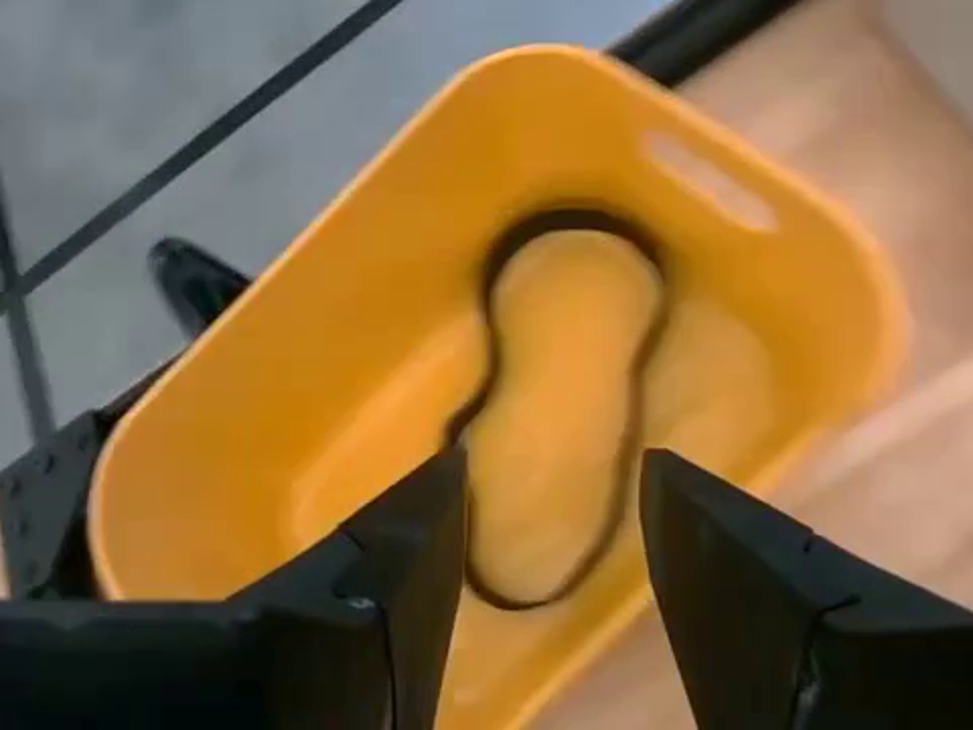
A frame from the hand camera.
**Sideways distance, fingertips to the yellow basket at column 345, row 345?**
Should be 0.062 meters to the left.

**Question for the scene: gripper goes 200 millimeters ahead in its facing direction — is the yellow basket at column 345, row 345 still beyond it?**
no

